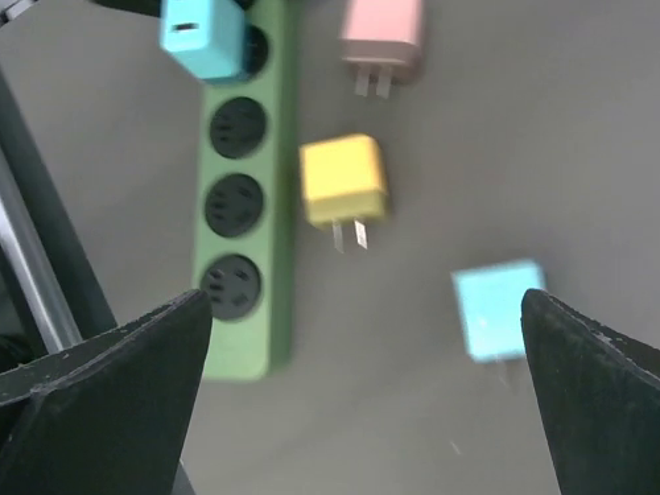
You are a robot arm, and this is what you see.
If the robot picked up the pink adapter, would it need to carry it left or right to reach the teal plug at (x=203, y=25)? Left.
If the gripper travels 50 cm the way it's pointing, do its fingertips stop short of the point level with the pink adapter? No.
